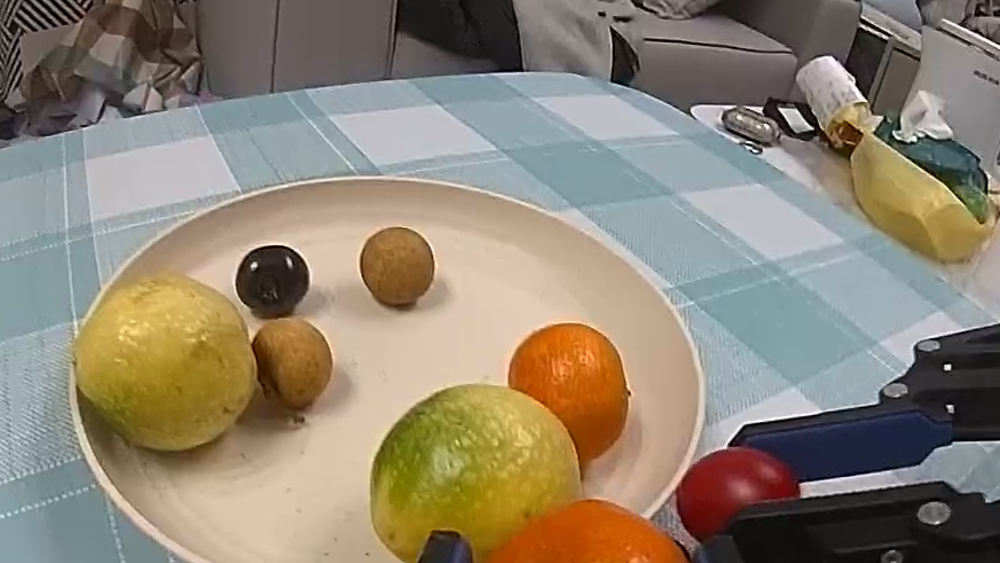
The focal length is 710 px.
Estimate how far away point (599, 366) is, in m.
0.19
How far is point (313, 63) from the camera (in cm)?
85.0
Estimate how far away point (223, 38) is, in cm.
100.5
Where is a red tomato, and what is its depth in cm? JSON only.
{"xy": [729, 482], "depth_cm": 16.7}
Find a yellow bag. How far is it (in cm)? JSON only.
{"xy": [907, 202], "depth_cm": 61.1}
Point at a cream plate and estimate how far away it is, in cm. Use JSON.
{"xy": [265, 508], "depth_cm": 17.4}
